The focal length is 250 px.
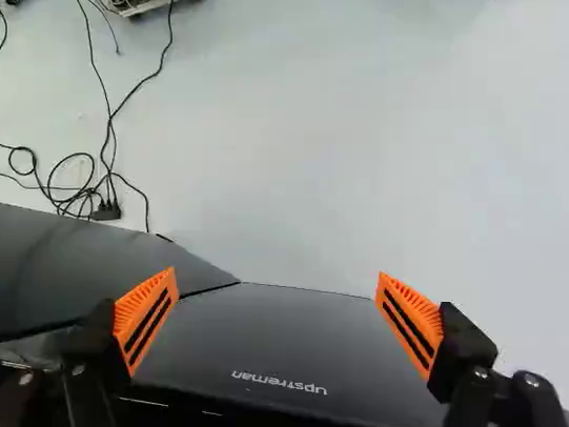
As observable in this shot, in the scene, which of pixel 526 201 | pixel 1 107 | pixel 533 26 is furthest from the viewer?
pixel 1 107

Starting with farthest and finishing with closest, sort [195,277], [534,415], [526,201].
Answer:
[526,201]
[195,277]
[534,415]

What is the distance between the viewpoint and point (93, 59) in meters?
1.25

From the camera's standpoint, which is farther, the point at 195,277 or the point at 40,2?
the point at 40,2

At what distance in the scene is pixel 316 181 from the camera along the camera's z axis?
0.99 metres

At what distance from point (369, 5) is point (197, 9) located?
2.663ft

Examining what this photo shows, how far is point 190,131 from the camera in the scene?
3.599ft

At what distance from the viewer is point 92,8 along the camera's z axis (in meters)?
1.32

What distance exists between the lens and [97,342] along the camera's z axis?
4.19 inches

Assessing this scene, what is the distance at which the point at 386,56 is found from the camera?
3.506ft

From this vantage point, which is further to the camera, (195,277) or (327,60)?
(327,60)

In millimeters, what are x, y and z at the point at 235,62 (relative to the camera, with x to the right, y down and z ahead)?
(-223, -677, 1147)

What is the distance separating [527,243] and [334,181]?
2.238ft

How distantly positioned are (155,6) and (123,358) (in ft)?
5.21

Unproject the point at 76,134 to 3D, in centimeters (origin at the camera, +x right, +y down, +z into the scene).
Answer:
(-98.3, -37.4, 116.5)

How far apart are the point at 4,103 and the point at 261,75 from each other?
137.5cm

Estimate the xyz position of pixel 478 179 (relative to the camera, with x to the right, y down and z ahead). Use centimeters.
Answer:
(69.8, -12.2, 91.9)

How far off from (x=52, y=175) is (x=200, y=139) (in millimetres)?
730

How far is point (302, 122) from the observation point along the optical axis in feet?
3.43

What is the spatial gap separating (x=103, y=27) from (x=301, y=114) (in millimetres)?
1169

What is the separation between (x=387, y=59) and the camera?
3.493 feet

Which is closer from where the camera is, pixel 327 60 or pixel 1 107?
pixel 327 60

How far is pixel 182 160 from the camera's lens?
1.07m
